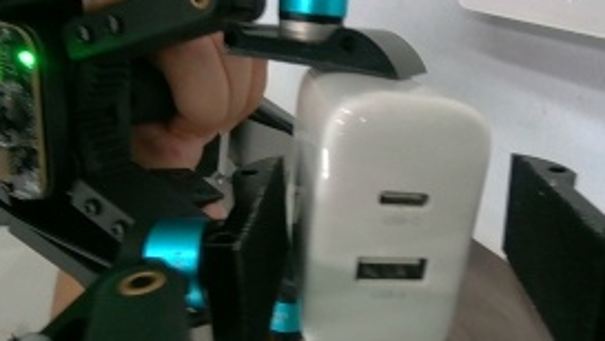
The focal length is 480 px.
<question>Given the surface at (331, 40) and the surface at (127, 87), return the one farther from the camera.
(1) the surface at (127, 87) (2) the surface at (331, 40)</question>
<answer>1</answer>
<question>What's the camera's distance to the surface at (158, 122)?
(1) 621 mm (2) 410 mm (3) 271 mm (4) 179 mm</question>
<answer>4</answer>
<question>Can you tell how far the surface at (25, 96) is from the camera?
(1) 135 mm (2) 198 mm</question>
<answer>1</answer>
